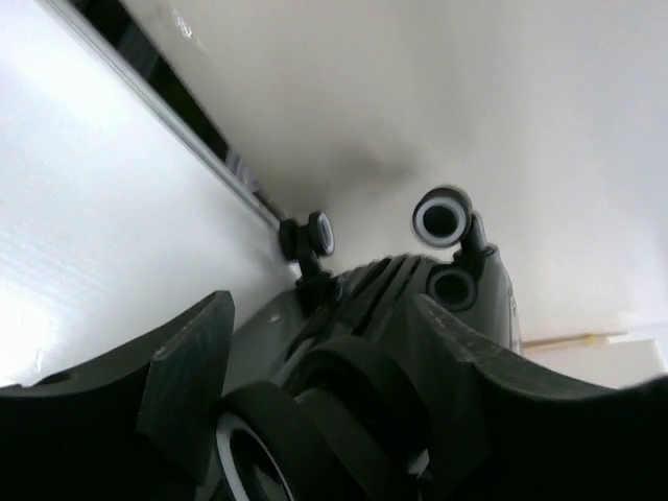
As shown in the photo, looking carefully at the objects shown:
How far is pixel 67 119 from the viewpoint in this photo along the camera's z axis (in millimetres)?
249

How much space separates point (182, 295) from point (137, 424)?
0.25 meters

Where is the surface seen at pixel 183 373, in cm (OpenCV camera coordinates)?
(-3.7, 2.9, 9.6)

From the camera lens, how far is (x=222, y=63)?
0.34 metres

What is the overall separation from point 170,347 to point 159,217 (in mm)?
236

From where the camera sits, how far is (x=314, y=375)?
13.7 centimetres

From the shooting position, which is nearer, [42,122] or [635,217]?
[42,122]

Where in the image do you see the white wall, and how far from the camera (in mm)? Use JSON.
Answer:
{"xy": [418, 94], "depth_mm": 354}

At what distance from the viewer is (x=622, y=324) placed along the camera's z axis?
0.75 metres

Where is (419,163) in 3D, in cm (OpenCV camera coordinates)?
(8.6, -9.2, 42.5)

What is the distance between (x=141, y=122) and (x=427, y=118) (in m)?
0.24

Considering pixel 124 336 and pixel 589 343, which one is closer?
pixel 124 336

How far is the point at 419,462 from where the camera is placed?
0.12 metres

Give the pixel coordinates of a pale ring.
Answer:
[266,454]

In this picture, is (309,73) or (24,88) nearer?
(24,88)

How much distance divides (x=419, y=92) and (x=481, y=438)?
0.33 meters

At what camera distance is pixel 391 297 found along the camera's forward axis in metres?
0.29

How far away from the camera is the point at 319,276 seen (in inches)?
16.14

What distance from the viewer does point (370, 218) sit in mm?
509
